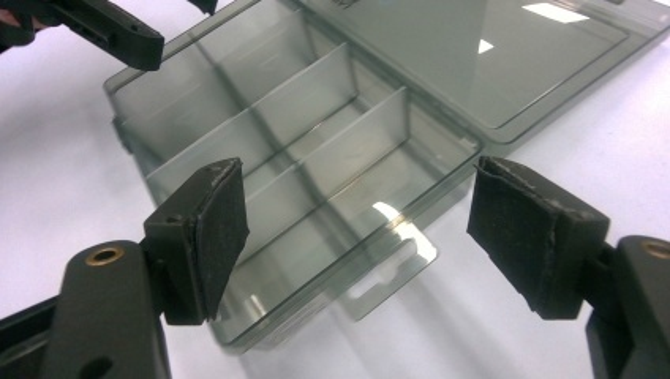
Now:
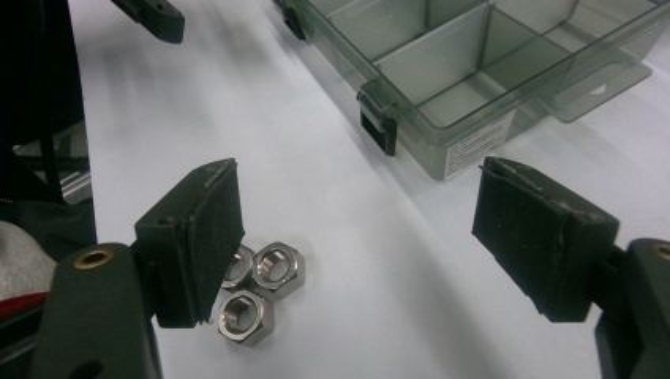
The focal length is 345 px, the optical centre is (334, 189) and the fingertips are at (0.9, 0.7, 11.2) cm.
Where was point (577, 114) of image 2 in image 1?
[364, 310]
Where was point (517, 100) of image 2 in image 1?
[316, 289]
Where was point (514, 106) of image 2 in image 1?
[316, 294]
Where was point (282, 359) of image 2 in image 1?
out of view
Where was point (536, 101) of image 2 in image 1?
[331, 289]
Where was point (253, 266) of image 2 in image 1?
out of view
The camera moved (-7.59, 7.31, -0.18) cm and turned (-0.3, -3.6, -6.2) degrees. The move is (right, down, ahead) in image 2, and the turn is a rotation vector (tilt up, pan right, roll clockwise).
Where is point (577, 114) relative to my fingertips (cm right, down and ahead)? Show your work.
Match in image 1: (364, 310)
Lens distortion: small
With the camera's turn undone = (364, 310) rotated by (0.3, 3.6, 6.2) degrees = (373, 312)
Parallax in x = 373 - 577 = -204 px
Pixels from centre = 373 - 334 = 39 px
Depth = (focal length × move right - pixels from centre × move ahead) / parallax = (345 × (-7.59) - 39 × (-0.18)) / (-204) = (-2618.55 - (-7.02)) / (-204) = -2611.53 / (-204) = 12.8 cm
Right of the camera = (x - centre x) × depth / focal length = (577 - 334) × 12.8 / 345 = 9.0 cm
Down from the camera = (y - centre y) × depth / focal length = (114 - 189) × 12.8 / 345 = -2.8 cm
From the fingertips = (right, down, depth) - fingertips = (9.0, -2.8, 12.8) - (0.9, 0.7, 11.2) = (8.1, -3.5, 1.6) cm
If I closed now, would that point be between the fingertips? no
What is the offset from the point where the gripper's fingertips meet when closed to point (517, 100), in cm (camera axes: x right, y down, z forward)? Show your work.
Match in image 1: (316, 289)
Lens distortion: small
With the camera's turn undone = (316, 289) rotated by (0.3, 3.6, 6.2) degrees = (327, 285)
Parallax in x = 327 - 517 = -190 px
Pixels from centre = 327 - 334 = -7 px
Depth = (focal length × move right - pixels from centre × move ahead) / parallax = (345 × (-7.59) - (-7) × (-0.18)) / (-190) = (-2618.55 - 1.26) / (-190) = -2619.81 / (-190) = 13.8 cm
Right of the camera = (x - centre x) × depth / focal length = (517 - 334) × 13.8 / 345 = 7.3 cm
Down from the camera = (y - centre y) × depth / focal length = (100 - 189) × 13.8 / 345 = -3.6 cm
From the fingertips = (right, down, depth) - fingertips = (7.3, -3.6, 13.8) - (0.9, 0.7, 11.2) = (6.4, -4.3, 2.6) cm
If I closed now, would that point be between the fingertips? no
